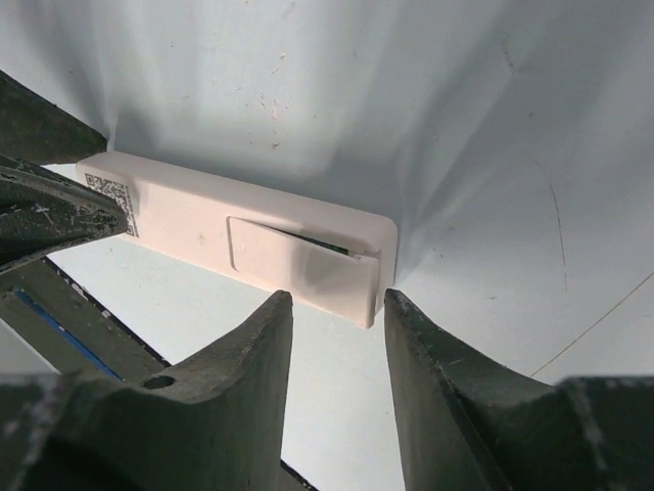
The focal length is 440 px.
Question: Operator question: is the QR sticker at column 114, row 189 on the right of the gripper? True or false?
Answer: False

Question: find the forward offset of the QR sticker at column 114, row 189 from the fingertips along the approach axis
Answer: 5.7 cm

